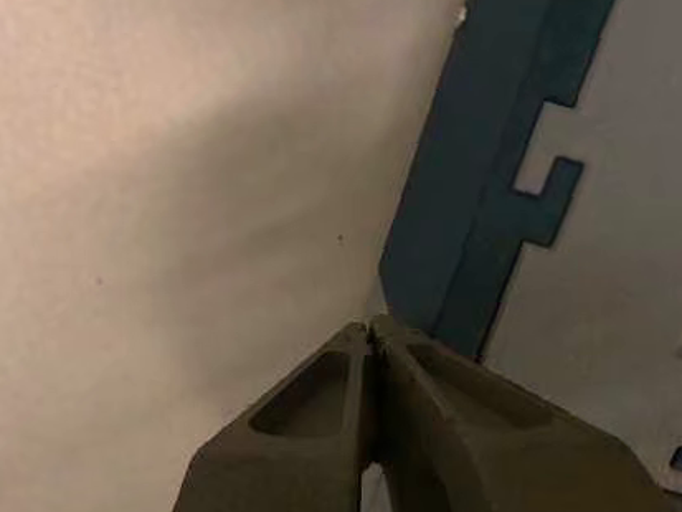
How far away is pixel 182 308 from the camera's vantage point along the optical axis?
0.744 feet

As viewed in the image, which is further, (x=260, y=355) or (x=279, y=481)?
(x=260, y=355)

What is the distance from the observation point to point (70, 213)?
0.215m

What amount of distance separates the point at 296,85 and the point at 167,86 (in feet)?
0.122

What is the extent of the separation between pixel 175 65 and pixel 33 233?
2.71 inches

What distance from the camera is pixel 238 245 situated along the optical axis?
22.0 centimetres

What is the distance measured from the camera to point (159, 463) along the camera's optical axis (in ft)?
0.806

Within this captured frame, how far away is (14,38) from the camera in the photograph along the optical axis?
19.9 centimetres

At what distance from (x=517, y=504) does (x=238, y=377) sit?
0.170 m

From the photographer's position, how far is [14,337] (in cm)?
22.8

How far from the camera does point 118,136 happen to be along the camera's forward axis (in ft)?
0.683

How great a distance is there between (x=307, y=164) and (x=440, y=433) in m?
0.132

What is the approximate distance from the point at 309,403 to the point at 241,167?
12.3 cm

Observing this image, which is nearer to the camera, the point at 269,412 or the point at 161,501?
the point at 269,412

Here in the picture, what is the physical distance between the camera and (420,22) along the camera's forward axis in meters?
0.200

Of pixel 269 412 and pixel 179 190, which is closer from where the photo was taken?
pixel 269 412

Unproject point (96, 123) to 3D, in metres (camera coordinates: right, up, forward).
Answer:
(-0.072, 0.039, 0.207)

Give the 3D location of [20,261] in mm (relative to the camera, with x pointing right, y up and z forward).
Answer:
(-100, -2, 220)

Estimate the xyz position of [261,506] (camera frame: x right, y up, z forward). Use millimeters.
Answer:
(-8, -26, 74)

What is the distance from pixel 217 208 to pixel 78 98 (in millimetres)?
51

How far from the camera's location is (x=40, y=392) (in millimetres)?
235
